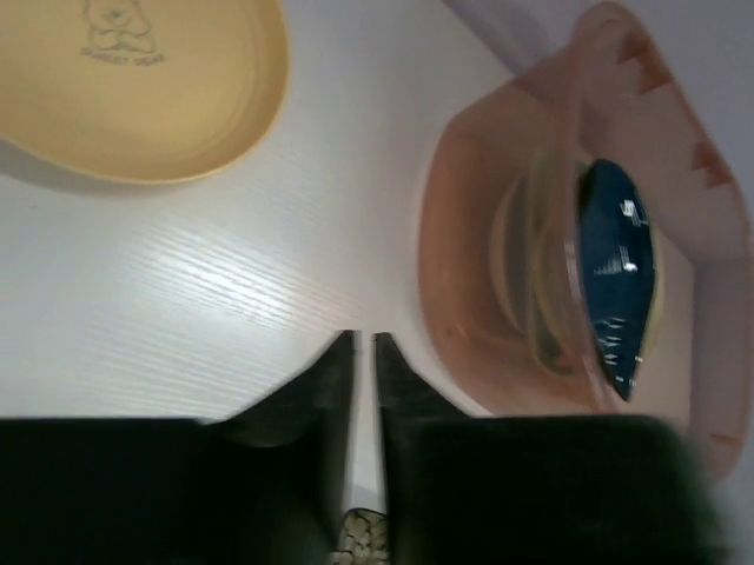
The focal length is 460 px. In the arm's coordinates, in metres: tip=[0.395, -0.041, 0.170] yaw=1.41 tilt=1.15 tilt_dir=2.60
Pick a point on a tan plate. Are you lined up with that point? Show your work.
Tan plate: pixel (132, 91)
Going straight down, the gripper lands at: (198, 344)
Gap right in the image ≈ -0.045 m
Gap up in the image ≈ 0.141 m
Image right, in the arm's axes = (cos(yaw), sin(yaw)) = (cos(1.41), sin(1.41)) = (0.160, 0.987)
Image up, in the arm's axes = (-sin(yaw), cos(yaw)) = (-0.987, 0.160)
Move = gap right × image right + gap up × image up = -0.045 × (0.160, 0.987) + 0.141 × (-0.987, 0.160) = (-0.146, -0.022) m
Target = tip + move = (0.395, -0.041) + (-0.146, -0.022) = (0.249, -0.063) m
Distance to move = √((-0.146)² + (-0.022)²) = 0.148 m
Lined up (within 0.02 m)? 0.148 ≥ 0.02, so no
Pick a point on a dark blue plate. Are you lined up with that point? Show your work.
Dark blue plate: pixel (619, 271)
Going straight down, the gripper lands at: (198, 344)
Gap right in the image ≈ 0.330 m
Gap up in the image ≈ 0.063 m
Image right, in the arm's axes = (cos(yaw), sin(yaw)) = (cos(1.41), sin(1.41)) = (0.160, 0.987)
Image up, in the arm's axes = (-sin(yaw), cos(yaw)) = (-0.987, 0.160)
Move = gap right × image right + gap up × image up = 0.330 × (0.160, 0.987) + 0.063 × (-0.987, 0.160) = (-0.009, 0.336) m
Target = tip + move = (0.395, -0.041) + (-0.009, 0.336) = (0.386, 0.295) m
Distance to move = √((-0.009)² + 0.336²) = 0.336 m
Lined up (within 0.02 m)? 0.336 ≥ 0.02, so no
